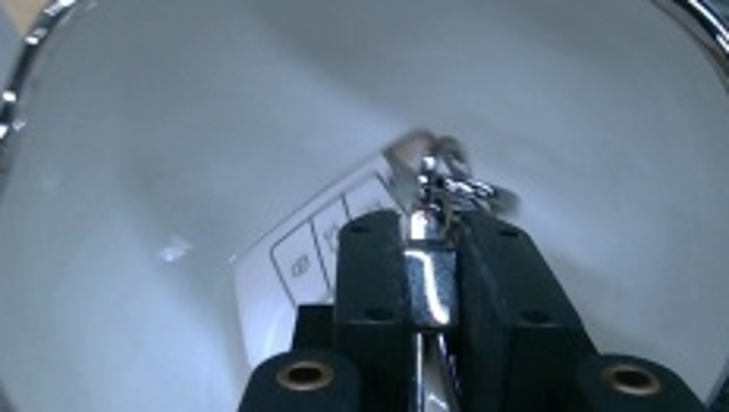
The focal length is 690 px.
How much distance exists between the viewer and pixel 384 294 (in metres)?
0.086

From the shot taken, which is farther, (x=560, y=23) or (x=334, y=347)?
(x=560, y=23)

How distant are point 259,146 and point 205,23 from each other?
33mm

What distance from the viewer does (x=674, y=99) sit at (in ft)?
0.368

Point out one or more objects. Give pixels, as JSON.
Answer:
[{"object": "label", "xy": [312, 256]}]

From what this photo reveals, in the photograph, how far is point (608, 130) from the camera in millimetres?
130

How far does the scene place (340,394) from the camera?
0.227ft

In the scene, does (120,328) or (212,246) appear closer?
(120,328)

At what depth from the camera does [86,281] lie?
0.139 metres

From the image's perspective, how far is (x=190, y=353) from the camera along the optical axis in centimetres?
15.3

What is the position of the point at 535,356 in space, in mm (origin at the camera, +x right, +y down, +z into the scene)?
(19, 17, 77)

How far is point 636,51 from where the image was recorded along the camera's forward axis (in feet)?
0.381

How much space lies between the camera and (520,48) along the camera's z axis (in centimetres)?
13.6

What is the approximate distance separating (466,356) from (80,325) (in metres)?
0.079

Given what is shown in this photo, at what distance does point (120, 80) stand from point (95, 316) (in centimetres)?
4.7

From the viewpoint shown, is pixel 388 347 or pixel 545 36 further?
pixel 545 36

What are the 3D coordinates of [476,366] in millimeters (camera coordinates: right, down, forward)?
(15, 21, 88)

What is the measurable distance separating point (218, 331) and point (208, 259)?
18 millimetres
